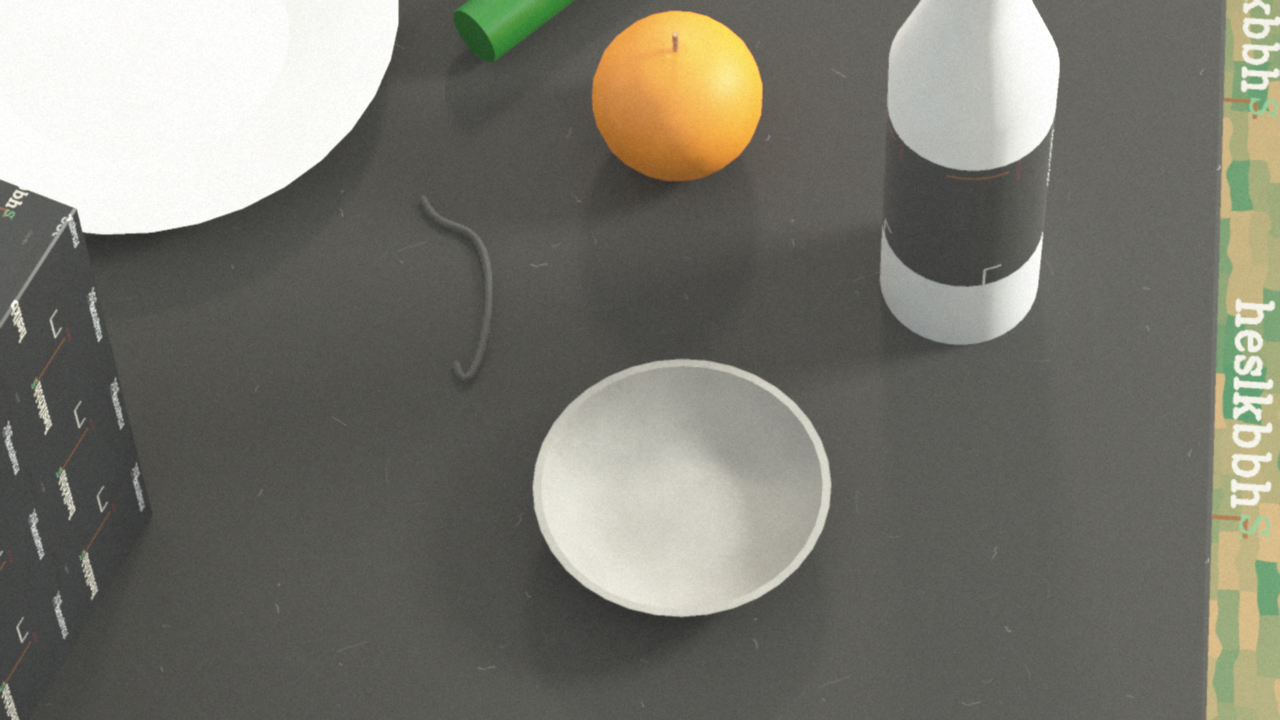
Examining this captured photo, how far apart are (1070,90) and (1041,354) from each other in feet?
0.404

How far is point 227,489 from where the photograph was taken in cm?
156.2

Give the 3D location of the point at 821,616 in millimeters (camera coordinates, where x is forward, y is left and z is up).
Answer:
(1527, -66, -93)

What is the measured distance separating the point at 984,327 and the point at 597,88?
17.3 cm

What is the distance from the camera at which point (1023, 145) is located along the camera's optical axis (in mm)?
1487

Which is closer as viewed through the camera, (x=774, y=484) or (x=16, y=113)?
(x=774, y=484)

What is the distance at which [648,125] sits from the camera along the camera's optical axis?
1588 mm

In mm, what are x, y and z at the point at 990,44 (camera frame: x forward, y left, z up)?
(1448, -120, 108)

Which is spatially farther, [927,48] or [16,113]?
[16,113]

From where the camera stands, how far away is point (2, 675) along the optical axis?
1.472 metres

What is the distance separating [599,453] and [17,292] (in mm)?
272

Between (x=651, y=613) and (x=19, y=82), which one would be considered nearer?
(x=651, y=613)

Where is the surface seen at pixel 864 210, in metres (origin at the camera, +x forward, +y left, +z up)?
(1.621, -0.086, 0.058)

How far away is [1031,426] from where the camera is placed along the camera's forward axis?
5.144 feet

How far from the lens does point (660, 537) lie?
1542mm

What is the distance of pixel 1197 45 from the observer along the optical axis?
165.9 centimetres

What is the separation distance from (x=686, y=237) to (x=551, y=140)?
7.0cm

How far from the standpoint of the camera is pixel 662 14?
1.610 metres

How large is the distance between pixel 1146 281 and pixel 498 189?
0.252 m

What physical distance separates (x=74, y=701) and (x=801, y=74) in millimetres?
382

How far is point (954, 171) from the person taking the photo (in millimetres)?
1492
